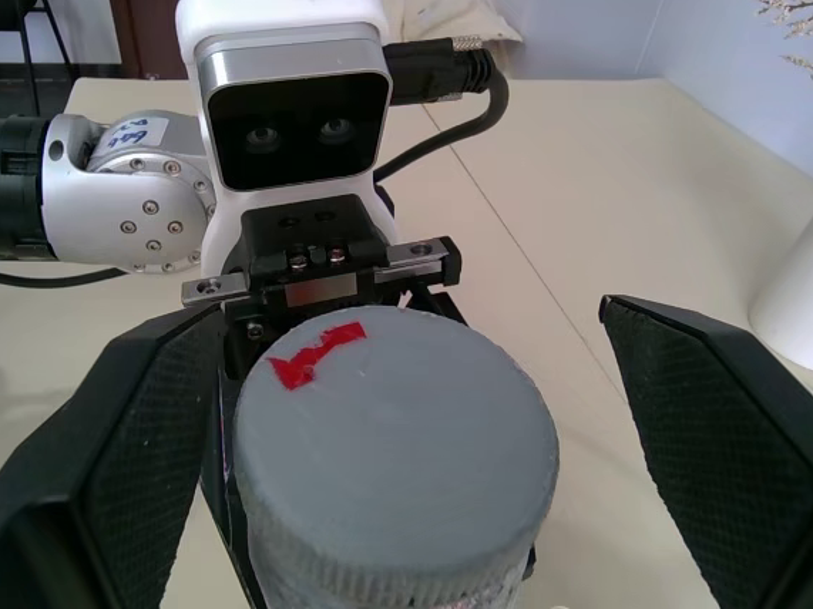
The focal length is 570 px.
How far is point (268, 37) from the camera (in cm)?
11.9
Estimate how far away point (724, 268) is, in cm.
47.3
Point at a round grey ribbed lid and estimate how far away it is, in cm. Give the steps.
Position in the image: (397, 477)
Endpoints: (234, 456), (557, 456)
Apparent size = 557 - 234 = 323 px
Real size ≈ 4.4 cm
Depth = focal length · real size / apparent size = 570 · 4.4 / 323 = 7.8 cm
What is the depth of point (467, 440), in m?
0.077
